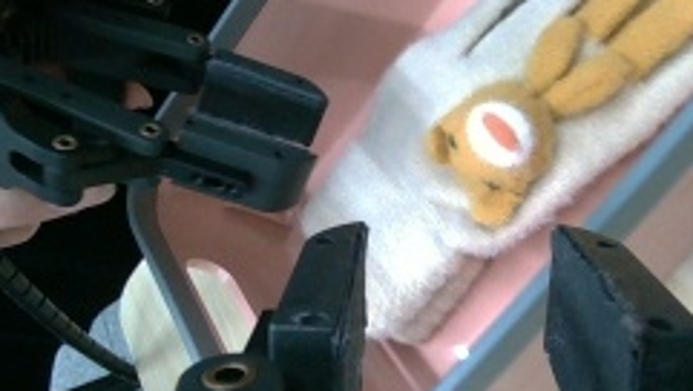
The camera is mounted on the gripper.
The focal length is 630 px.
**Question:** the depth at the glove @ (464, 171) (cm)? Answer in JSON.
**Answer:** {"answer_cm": 21.3}

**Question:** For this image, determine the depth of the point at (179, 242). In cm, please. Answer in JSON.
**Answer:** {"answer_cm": 27.5}

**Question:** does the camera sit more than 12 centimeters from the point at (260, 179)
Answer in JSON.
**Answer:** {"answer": true}

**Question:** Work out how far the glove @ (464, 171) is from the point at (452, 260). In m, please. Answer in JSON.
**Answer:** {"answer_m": 0.034}

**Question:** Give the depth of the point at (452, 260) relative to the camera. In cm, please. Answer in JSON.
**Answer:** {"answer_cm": 22.4}

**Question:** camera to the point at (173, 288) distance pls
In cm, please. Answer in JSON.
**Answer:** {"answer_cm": 25.1}

